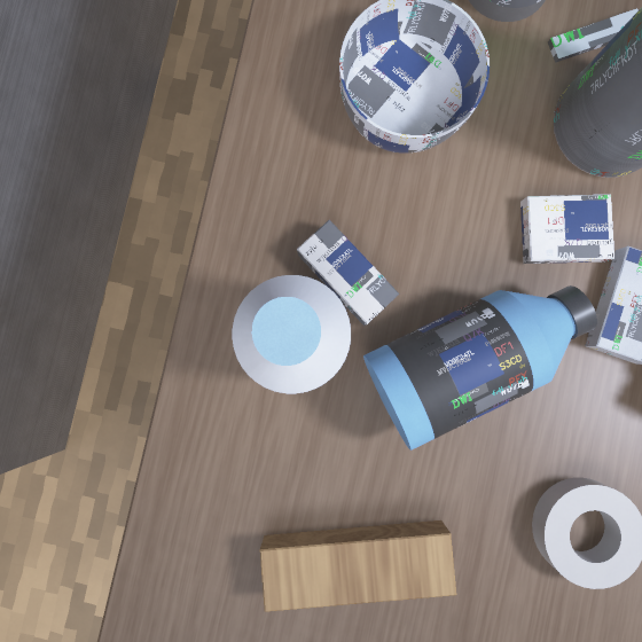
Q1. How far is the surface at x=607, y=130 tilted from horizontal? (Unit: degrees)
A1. 90

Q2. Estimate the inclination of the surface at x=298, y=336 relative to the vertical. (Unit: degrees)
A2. 90

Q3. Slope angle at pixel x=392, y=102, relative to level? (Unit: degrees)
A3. 0

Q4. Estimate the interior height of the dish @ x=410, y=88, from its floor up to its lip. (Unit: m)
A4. 0.038

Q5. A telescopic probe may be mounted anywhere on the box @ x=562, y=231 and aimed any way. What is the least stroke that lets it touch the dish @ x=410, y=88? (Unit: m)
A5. 0.063

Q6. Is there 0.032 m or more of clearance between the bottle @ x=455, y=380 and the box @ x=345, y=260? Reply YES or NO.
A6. NO

